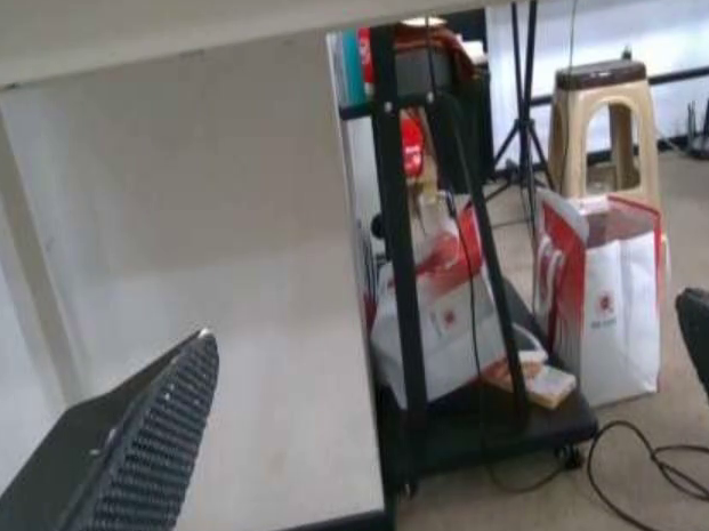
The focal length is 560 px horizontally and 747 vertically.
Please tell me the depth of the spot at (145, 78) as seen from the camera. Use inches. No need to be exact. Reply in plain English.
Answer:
Its depth is about 31in.
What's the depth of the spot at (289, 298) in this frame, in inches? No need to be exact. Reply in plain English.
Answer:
Looks like 35in.
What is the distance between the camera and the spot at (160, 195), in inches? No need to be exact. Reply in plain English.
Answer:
33in.
